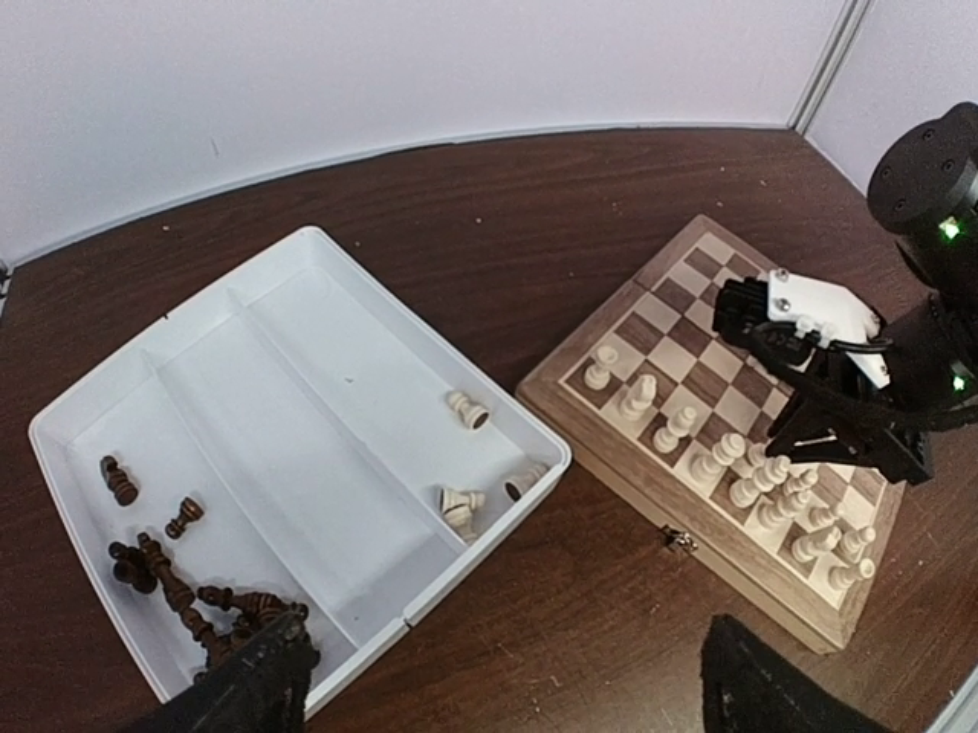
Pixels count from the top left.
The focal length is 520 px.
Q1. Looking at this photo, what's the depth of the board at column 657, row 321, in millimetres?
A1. 380

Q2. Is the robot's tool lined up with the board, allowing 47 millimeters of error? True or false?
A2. False

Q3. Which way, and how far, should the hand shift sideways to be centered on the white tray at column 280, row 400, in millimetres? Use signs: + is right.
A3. -158

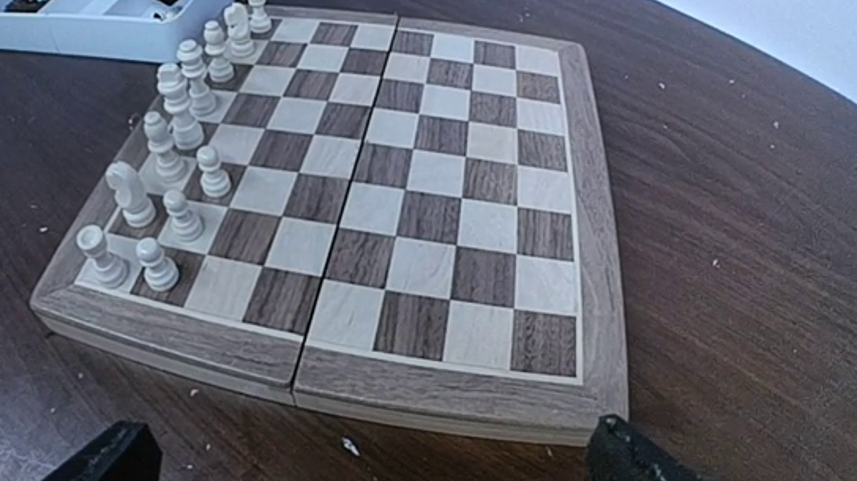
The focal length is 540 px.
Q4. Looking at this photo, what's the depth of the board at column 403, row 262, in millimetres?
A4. 248

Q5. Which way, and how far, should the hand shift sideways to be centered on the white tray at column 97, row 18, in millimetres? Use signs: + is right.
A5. -215

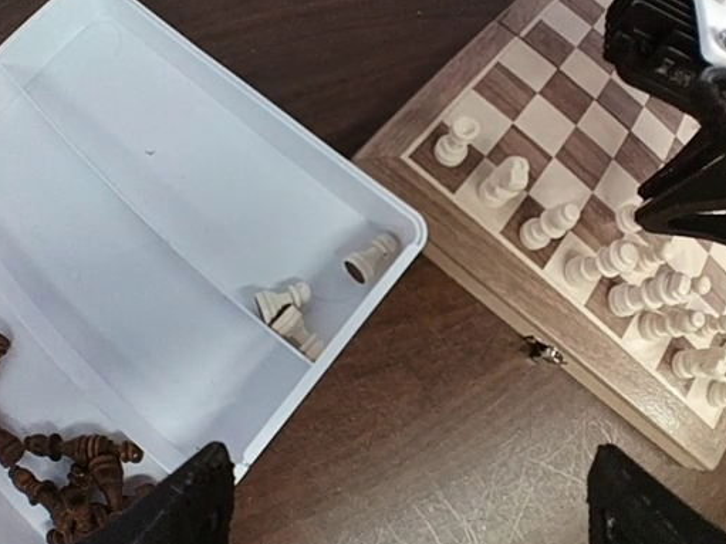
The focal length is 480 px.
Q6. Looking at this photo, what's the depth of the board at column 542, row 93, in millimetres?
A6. 276

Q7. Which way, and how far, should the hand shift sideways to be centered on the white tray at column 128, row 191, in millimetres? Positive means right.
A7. -156

